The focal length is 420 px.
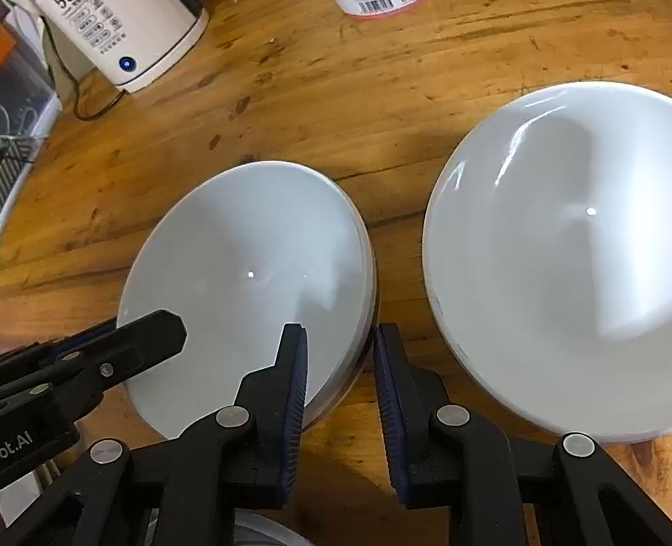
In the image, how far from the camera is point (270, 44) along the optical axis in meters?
0.316

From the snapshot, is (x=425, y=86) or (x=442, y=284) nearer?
(x=442, y=284)

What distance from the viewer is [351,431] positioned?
0.538 feet

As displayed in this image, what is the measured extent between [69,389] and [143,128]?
314 mm

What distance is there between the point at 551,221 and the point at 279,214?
0.105m

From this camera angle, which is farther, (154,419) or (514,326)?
(154,419)

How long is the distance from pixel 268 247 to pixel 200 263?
33 millimetres

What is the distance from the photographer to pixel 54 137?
0.482 metres

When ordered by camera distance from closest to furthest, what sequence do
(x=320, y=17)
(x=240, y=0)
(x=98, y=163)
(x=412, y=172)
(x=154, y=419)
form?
(x=154, y=419) < (x=412, y=172) < (x=320, y=17) < (x=98, y=163) < (x=240, y=0)

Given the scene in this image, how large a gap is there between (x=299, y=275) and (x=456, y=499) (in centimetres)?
12.0

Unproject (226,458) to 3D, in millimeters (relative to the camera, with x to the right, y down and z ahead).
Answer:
(-21, 36, 73)

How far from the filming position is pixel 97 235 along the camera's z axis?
30.6 centimetres

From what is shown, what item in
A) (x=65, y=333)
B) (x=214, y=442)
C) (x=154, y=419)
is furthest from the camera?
(x=65, y=333)

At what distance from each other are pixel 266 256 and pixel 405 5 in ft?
0.721

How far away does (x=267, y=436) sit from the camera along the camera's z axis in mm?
79

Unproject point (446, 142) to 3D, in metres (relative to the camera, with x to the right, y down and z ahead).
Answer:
(0.057, -0.066, 0.200)

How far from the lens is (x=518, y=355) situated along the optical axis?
105mm

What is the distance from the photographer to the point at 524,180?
4.86 inches

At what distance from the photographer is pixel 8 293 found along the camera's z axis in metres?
0.358

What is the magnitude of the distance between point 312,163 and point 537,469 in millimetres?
201

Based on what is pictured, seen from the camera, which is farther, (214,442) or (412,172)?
(412,172)

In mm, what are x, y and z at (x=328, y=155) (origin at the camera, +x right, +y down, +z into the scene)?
(-4, -67, 230)

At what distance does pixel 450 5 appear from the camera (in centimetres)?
24.5
